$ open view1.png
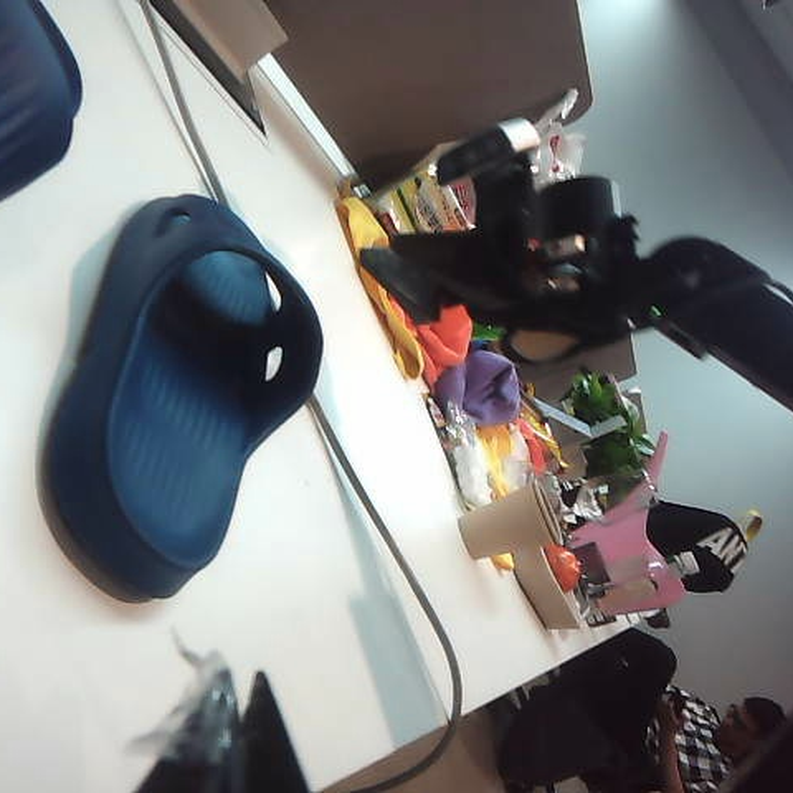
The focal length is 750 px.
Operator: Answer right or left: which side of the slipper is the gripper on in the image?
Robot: right
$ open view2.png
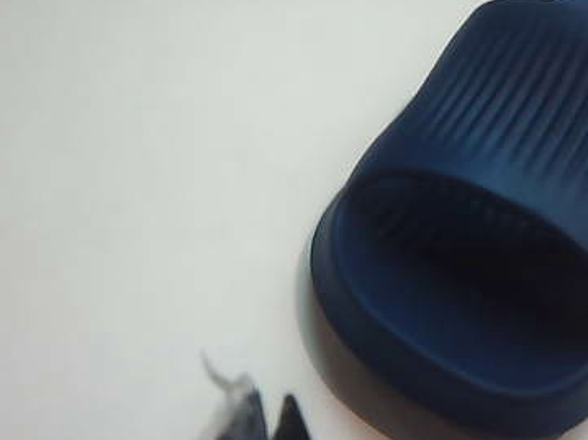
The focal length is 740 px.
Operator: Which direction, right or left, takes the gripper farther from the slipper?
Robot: left
